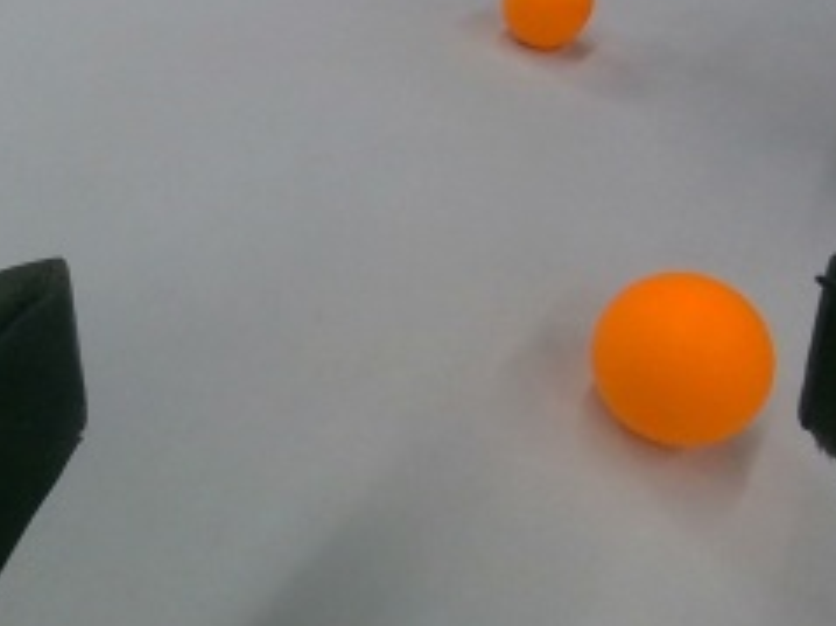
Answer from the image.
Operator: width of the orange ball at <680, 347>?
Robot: 3.9 cm
